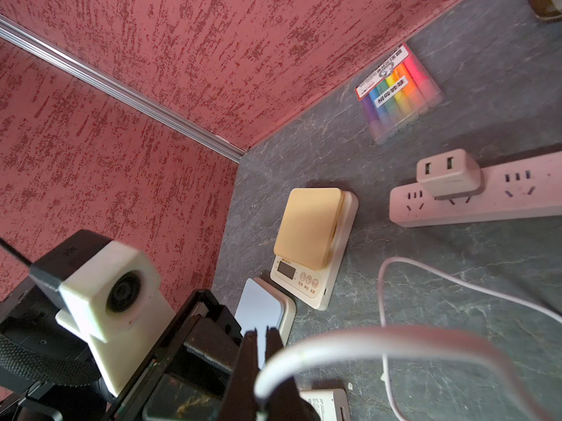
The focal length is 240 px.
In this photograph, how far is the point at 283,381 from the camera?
2.70 inches

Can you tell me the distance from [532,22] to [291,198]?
1.168 feet

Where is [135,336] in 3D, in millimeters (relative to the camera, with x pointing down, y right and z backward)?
(67, -84, -132)

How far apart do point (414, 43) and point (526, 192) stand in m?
0.298

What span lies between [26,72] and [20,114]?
102 millimetres

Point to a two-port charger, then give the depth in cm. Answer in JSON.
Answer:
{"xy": [445, 175], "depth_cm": 24.0}

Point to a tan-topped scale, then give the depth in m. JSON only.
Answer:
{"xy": [311, 227], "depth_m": 0.408}

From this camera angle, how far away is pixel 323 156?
1.634 feet

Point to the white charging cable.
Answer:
(382, 340)

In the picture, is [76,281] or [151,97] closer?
[76,281]

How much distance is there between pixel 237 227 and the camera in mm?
682

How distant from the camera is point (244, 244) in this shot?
24.67 inches

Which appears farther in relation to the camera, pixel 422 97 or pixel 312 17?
pixel 312 17

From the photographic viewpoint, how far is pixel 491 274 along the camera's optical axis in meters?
0.256

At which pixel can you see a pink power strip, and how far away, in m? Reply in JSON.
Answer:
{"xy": [513, 193], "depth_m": 0.239}

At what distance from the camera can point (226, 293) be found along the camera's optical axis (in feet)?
2.022

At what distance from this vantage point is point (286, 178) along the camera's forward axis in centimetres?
57.2

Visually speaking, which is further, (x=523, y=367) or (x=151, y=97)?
(x=151, y=97)

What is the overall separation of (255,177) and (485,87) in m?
0.498

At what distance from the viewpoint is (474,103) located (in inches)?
12.45

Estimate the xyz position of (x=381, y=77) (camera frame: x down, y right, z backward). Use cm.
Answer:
(-20.7, 16.4, -42.1)
